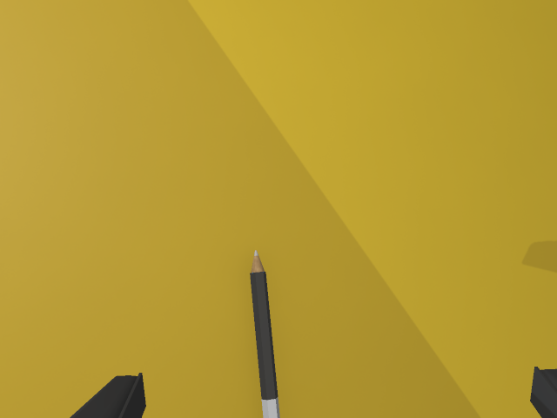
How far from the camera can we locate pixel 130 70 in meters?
0.24

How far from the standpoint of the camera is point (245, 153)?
0.24m

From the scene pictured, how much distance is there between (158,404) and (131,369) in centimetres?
1.8

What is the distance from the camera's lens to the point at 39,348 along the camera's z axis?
21.2cm

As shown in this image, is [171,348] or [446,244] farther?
[446,244]

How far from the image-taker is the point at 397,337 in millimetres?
247

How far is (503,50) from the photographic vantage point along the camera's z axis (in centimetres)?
28.9

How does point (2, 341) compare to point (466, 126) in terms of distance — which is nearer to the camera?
point (2, 341)

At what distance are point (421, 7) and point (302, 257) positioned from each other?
0.15 metres

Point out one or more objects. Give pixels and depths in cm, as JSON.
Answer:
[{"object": "pencil", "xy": [264, 340], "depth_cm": 22.6}]

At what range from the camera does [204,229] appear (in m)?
0.23

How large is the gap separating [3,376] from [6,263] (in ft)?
0.15

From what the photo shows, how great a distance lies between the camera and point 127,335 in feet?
0.72

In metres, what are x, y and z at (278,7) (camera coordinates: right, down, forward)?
(0.000, -0.101, 0.261)

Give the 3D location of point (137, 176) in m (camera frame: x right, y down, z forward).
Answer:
(-0.063, -0.015, 0.232)

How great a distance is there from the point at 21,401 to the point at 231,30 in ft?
0.61

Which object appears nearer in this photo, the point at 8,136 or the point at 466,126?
the point at 8,136

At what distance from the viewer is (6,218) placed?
21.7cm
